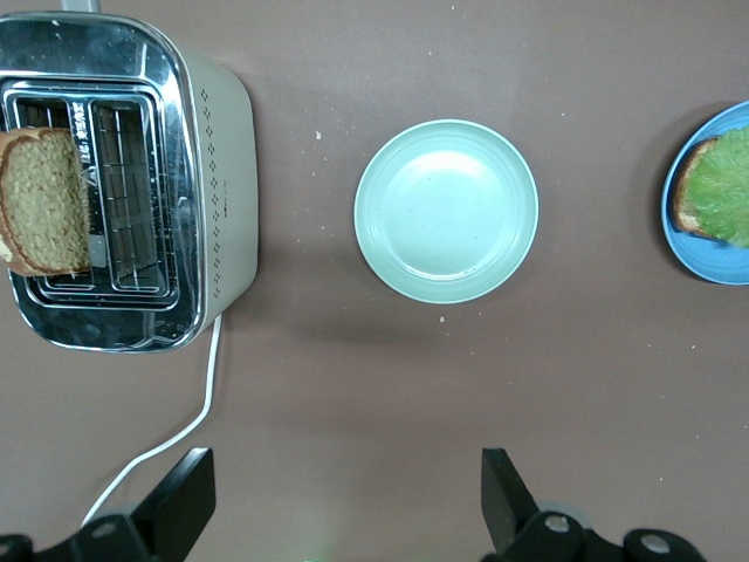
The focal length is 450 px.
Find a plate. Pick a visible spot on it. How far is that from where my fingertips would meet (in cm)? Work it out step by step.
Where the fingertips would meet: at (350, 457), depth ≈ 16.4 cm
Plate: at (446, 207), depth ≈ 50.7 cm
Forward = object depth − fingertip depth = 50.7 − 16.4 = 34.3 cm
Right of the fingertips ≈ 8.6 cm
Down from the fingertips ≈ -15.0 cm
Straight-line distance = √(forward² + right² + down²) = √(34.3² + 8.6² + (-15.0)²) = 38.4 cm
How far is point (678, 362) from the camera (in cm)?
56.0
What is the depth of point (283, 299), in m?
0.543
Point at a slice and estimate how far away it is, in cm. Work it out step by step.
Pixel: (42, 192)
Edges: (45, 128), (45, 274)
Span in pixels = 274 − 128 = 146 px
True span ≈ 10.3 cm
Distance from the camera = focal length × true span / span in pixels = 450 × 10.3 / 146 = 31.7 cm
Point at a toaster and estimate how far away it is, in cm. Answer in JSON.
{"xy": [157, 117], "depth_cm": 31.8}
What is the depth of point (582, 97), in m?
0.480
